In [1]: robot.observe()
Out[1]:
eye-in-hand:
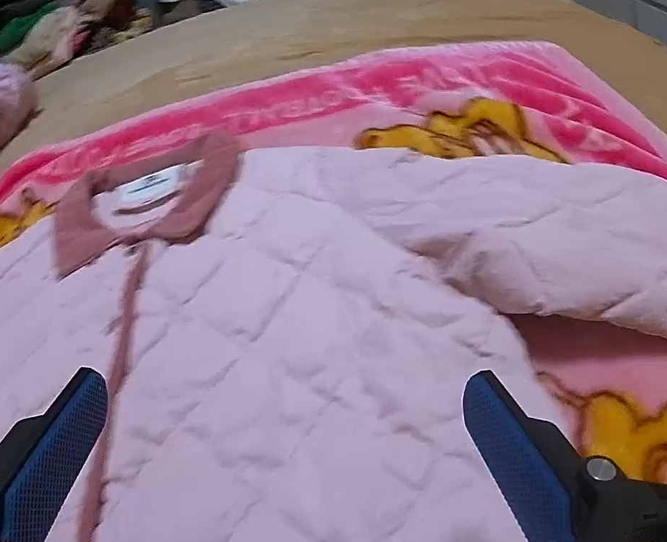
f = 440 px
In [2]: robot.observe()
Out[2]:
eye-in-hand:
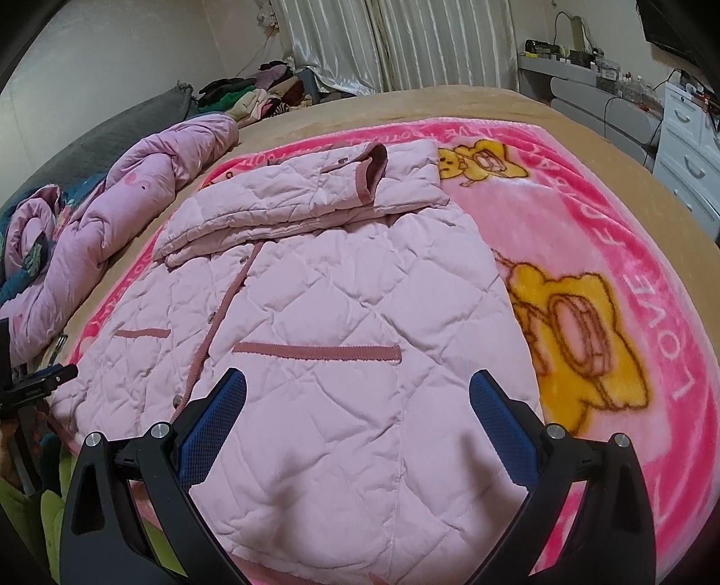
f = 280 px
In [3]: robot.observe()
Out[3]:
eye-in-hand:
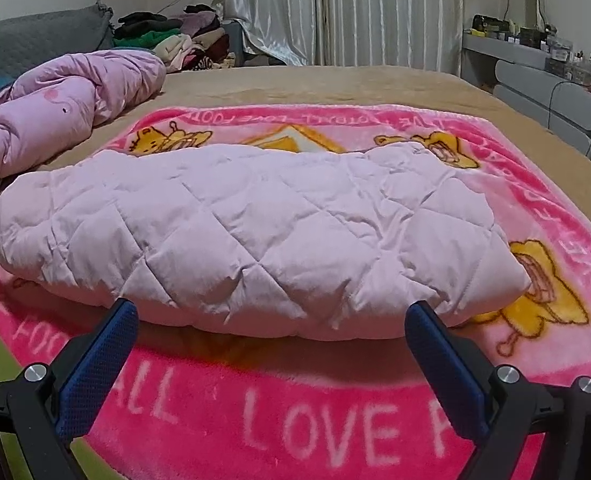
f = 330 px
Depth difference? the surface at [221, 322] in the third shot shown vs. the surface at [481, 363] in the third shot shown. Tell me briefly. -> About 17.1 cm further away.
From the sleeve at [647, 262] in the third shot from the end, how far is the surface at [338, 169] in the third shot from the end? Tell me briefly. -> Roughly 28.0 cm.
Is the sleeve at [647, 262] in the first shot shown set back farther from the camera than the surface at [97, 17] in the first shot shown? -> no
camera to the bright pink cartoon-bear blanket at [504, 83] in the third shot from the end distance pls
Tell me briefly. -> Somewhere near 49.4 cm.
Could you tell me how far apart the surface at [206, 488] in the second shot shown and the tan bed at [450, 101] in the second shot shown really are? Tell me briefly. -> Looks like 127.3 cm.
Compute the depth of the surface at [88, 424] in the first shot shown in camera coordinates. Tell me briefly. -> 9.4 cm or so.
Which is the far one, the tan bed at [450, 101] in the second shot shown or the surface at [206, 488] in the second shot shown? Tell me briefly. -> It would be the tan bed at [450, 101] in the second shot shown.
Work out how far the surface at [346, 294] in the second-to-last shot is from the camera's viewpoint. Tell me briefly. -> 24.6 cm or so.
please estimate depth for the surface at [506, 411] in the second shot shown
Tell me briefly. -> The depth is 7.7 cm.
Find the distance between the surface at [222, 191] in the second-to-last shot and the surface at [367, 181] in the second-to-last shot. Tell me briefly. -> Approximately 25.4 cm.
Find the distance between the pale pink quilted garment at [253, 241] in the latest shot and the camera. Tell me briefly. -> Looks like 25.6 cm.
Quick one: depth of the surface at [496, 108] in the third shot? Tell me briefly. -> The camera is 95.5 cm from the surface at [496, 108] in the third shot.
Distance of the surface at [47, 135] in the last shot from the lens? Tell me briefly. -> About 69.5 cm.
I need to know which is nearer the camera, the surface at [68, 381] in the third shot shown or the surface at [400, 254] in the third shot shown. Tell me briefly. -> The surface at [68, 381] in the third shot shown is closer.
